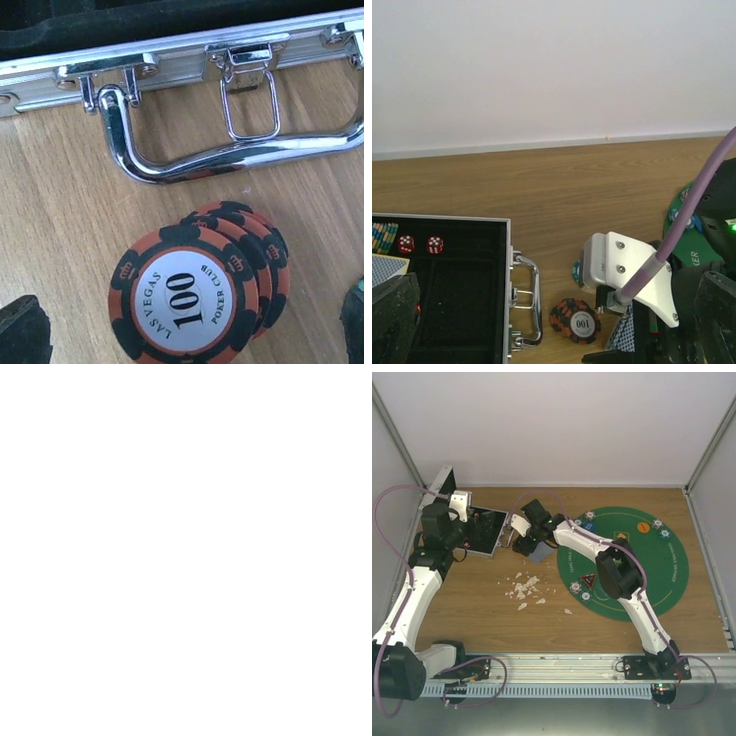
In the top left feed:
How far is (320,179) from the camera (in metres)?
0.150

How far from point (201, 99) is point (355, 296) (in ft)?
0.319

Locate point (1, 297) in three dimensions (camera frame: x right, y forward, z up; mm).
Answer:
(-65, 140, -42)

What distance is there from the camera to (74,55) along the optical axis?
12.5 centimetres

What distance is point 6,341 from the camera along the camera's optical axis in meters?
0.076

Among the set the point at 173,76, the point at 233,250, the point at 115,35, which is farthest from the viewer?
the point at 173,76

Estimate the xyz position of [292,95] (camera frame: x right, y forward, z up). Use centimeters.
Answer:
(4.5, 15.7, 3.6)

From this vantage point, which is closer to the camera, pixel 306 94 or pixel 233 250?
pixel 233 250

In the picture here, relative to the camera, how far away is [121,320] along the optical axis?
0.331 ft

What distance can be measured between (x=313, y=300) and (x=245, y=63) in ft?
0.289

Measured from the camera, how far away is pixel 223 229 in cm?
11.2

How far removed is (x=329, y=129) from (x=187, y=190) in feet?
0.204

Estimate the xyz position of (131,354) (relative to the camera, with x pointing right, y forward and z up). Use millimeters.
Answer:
(-13, 99, -44)

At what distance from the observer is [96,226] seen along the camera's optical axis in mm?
146

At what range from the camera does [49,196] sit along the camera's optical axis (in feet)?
0.486

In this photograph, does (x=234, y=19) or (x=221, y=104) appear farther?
(x=221, y=104)

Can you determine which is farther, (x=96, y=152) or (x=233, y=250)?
(x=96, y=152)

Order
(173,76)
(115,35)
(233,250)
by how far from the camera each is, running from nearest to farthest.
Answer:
(233,250)
(115,35)
(173,76)

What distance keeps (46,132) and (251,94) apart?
83 millimetres

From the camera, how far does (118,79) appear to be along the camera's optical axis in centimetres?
13.1

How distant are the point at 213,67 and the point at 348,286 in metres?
0.095

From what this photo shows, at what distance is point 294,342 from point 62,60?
0.125m

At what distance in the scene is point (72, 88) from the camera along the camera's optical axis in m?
0.132
